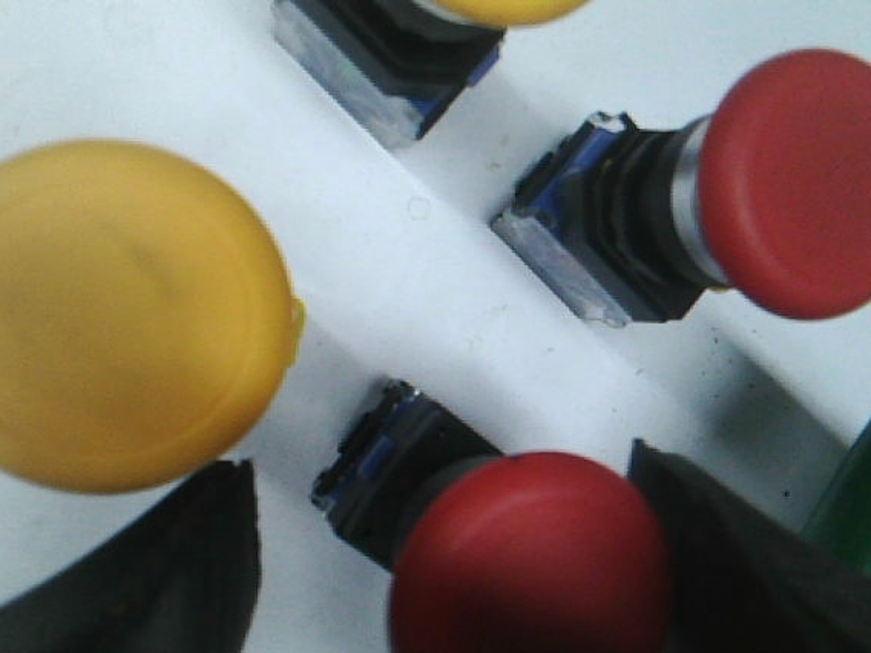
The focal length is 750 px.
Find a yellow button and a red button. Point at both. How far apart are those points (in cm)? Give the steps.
Yellow button: pixel (124, 315), depth ≈ 7.8 cm
Red button: pixel (813, 180), depth ≈ 10.5 cm
Gap across the image ≈ 8.7 cm
Depth gap = 10.5 - 7.8 = 2.7 cm
Distance = √(gap across the image² + depth gap²) = √(8.7² + 2.7²) = 9.1 cm
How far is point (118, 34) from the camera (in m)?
0.146
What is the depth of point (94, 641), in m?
0.070
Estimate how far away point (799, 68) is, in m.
0.104
